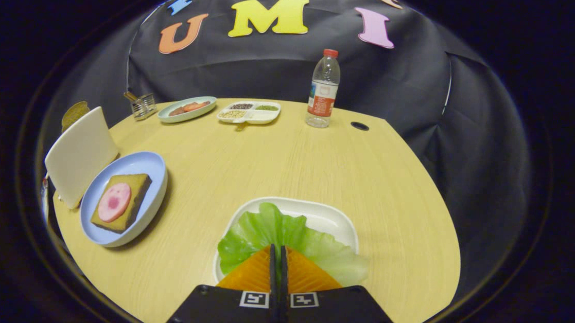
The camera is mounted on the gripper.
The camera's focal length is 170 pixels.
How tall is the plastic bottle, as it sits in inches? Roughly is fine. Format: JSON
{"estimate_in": 8}
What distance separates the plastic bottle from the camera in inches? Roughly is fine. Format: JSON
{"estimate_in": 11}
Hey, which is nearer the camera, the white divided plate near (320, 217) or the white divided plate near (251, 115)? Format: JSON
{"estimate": "white divided plate near (320, 217)"}
